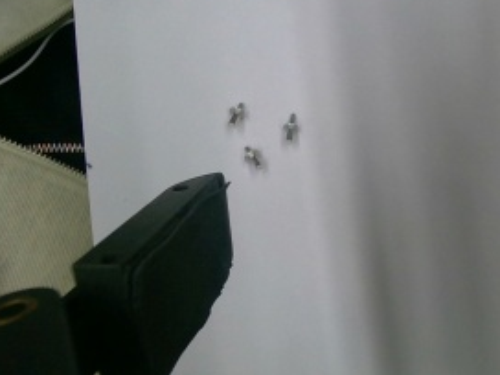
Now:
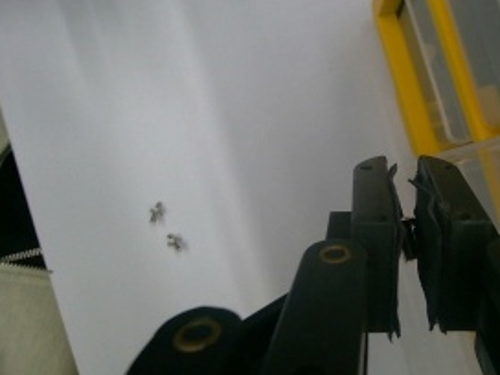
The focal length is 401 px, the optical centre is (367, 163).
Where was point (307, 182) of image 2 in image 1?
[432, 117]
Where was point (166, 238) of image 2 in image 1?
[243, 149]
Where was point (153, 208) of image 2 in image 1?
[234, 108]
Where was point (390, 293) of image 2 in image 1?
on the gripper
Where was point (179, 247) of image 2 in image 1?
[258, 163]
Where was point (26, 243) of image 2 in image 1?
[67, 136]
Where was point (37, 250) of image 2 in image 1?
[78, 147]
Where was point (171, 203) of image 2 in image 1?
[257, 107]
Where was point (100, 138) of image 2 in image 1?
[183, 13]
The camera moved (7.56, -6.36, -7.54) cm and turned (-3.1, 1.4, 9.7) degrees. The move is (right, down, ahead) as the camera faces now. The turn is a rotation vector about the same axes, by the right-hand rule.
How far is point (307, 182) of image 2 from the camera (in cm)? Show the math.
Match in image 1: (432, 117)
Lens distortion: small
Corrected for the turn = (432, 117) rotated by (3.1, -1.4, -9.7) degrees = (412, 86)
Shift in x = 412 - 307 = 105 px
Pixels from centre = 412 - 367 = 45 px
Depth = (focal length * move right - pixels from centre * move ahead) / shift = (401 * 7.56 - 45 * (-7.54)) / 105 = (3031.56 - (-339.3)) / 105 = 3370.86 / 105 = 32.1 cm
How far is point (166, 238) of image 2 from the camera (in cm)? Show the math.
Match in image 1: (243, 149)
Lens distortion: small
Corrected for the turn = (243, 149) rotated by (3.1, -1.4, -9.7) degrees = (230, 149)
Shift in y = 149 - 238 = -89 px
Pixels from centre = 149 - 163 = -14 px
Depth = (focal length * move down - pixels from centre * move ahead) / shift = (401 * (-6.36) - (-14) * (-7.54)) / (-89) = (-2550.36 - 105.56) / (-89) = -2655.92 / (-89) = 29.8 cm
